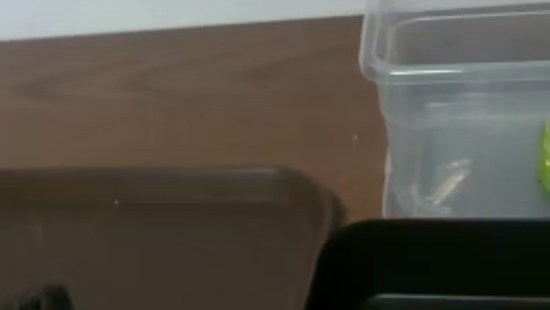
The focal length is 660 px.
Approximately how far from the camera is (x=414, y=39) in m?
0.396

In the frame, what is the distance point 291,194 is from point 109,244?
10.5 centimetres

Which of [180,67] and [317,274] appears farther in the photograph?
[180,67]

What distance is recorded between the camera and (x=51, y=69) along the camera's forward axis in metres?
0.617

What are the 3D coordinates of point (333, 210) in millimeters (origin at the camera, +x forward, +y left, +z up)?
(372, -34, -31)

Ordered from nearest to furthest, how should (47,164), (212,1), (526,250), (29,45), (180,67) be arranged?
1. (526,250)
2. (47,164)
3. (180,67)
4. (212,1)
5. (29,45)

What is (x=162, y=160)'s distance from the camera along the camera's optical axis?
0.461 metres

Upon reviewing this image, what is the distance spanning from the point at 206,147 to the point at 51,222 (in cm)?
10.6

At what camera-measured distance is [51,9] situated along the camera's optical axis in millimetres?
665

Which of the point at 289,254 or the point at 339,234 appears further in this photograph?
the point at 289,254

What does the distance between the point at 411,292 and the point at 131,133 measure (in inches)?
10.34

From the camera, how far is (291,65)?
546 mm

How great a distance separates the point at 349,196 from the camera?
1.280 feet

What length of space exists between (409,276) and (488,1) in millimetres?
176

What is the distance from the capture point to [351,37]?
1.876 feet

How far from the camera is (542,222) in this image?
0.920 feet

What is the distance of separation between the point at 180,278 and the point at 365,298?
100 millimetres

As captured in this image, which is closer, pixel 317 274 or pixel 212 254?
pixel 317 274

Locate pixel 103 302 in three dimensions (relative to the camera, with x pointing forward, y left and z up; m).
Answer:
(0.357, 0.084, -0.074)

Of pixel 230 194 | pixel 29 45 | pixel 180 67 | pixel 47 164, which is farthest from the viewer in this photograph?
pixel 29 45

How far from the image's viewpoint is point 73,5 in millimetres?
658

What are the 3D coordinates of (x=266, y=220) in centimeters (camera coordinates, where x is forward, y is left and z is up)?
(38.5, 0.3, -3.7)

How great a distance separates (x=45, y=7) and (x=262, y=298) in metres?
0.447
